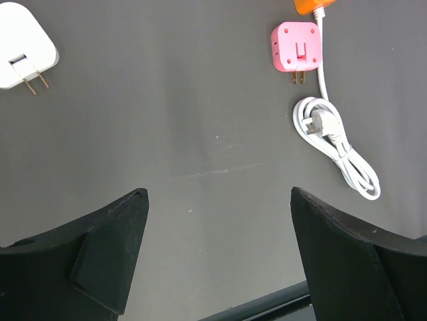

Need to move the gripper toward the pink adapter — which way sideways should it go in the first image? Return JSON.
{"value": "right"}
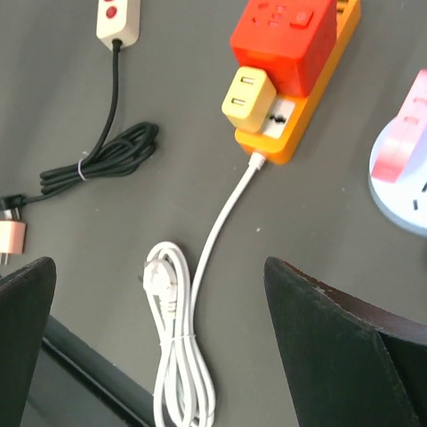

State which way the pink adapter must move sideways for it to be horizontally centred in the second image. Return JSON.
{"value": "right"}
